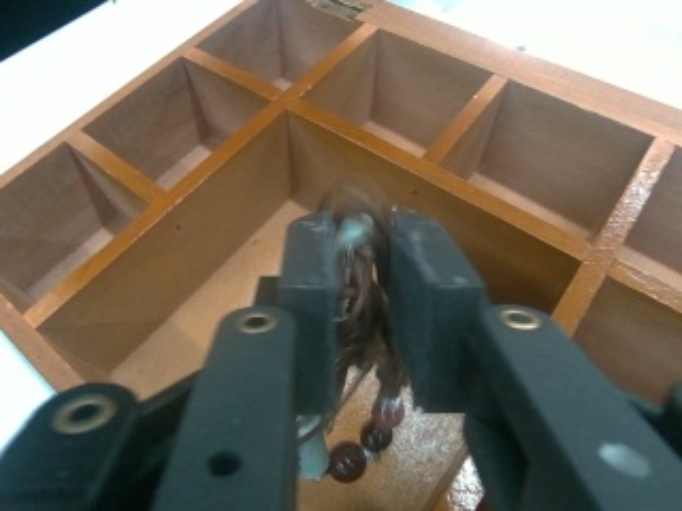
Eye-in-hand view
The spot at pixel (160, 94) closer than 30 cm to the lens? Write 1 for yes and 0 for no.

1

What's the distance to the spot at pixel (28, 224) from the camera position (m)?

0.185

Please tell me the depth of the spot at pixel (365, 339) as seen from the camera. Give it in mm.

101

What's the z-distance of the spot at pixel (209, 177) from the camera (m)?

0.167

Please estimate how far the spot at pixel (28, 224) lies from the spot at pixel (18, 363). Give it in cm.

5.8

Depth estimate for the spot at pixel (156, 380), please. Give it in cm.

17.7

